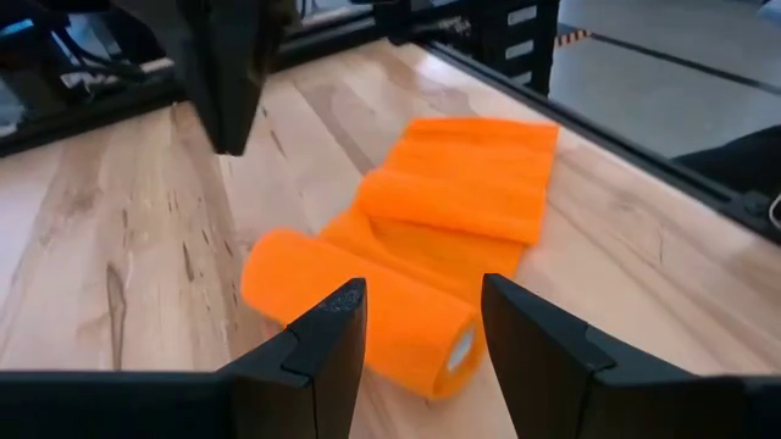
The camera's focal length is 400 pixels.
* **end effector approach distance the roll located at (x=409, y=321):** 0.024 m.
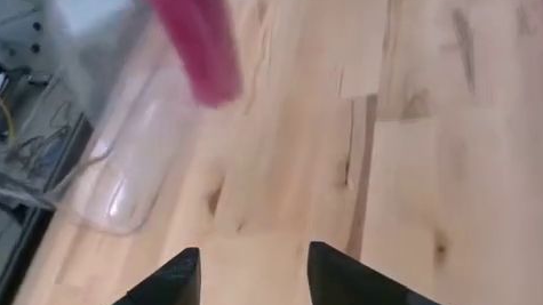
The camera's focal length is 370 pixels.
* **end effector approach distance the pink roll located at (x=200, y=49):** 0.178 m.
